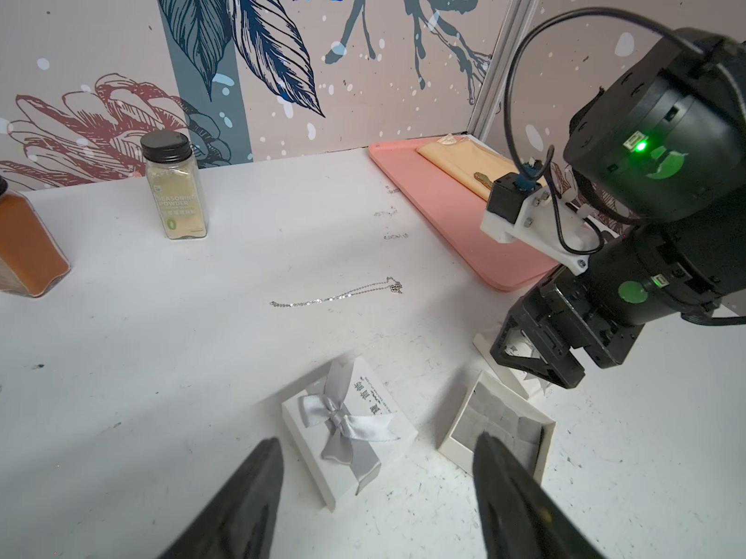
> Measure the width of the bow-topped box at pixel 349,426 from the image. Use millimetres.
Around 75mm across.
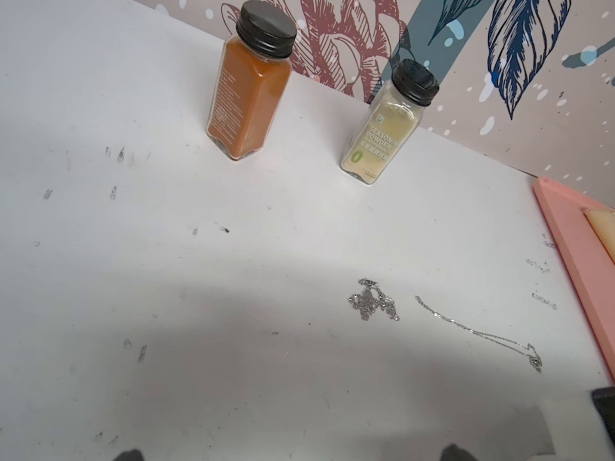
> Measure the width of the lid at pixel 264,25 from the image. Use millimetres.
Around 41mm across.
